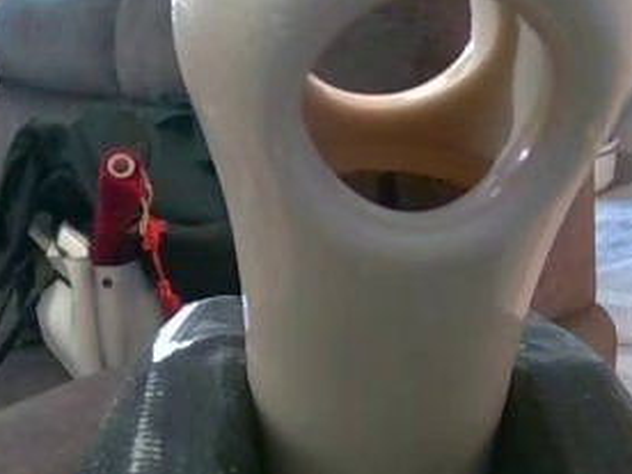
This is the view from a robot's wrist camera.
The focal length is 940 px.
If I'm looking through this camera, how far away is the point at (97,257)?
roughly 936 mm

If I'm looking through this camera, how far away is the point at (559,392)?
roughly 76 mm

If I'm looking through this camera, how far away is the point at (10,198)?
roughly 1107 mm

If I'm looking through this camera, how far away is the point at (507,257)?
roughly 65 mm

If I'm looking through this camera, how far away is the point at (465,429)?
roughly 70 mm

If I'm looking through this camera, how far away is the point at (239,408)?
roughly 72 mm

